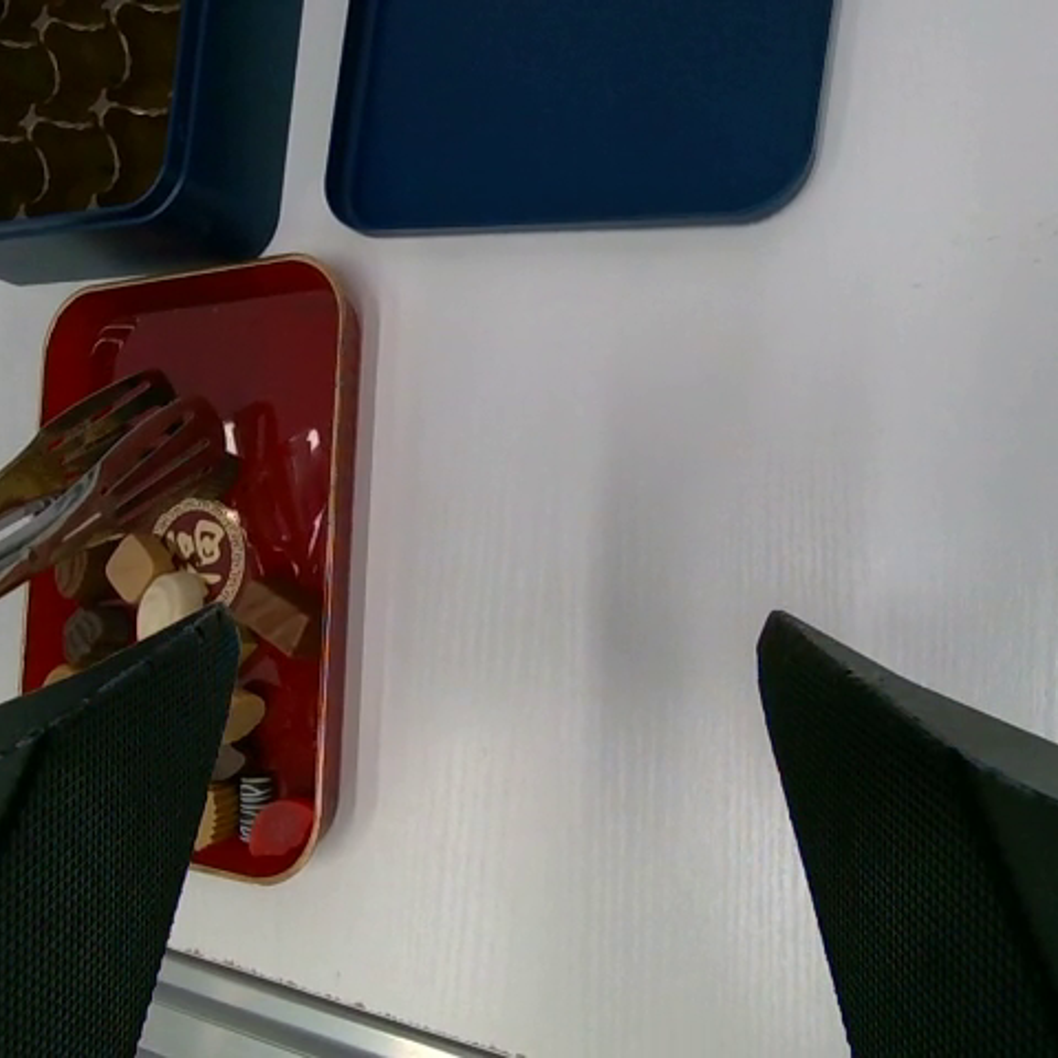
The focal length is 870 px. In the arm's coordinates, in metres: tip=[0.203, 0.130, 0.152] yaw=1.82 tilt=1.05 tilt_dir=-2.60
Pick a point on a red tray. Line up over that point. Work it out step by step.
Red tray: pixel (258, 340)
Where the gripper would land: (696, 626)
Offset right in the picture ≈ -0.179 m
Offset up in the picture ≈ 0.117 m
Picture right, in the arm's axes = (cos(yaw), sin(yaw)) = (cos(1.82), sin(1.82)) = (-0.247, 0.969)
Picture up, in the arm's axes = (-sin(yaw), cos(yaw)) = (-0.969, -0.247)
Move = offset right × picture right + offset up × picture up = -0.179 × (-0.247, 0.969) + 0.117 × (-0.969, -0.247) = (-0.069, -0.202) m
Target = tip + move = (0.203, 0.130) + (-0.069, -0.202) = (0.134, -0.072) m
Length of the move = √((-0.069)² + (-0.202)²) = 0.213 m
Lined up to begin with (within 0.02 m)? 0.213 ≥ 0.02, so no
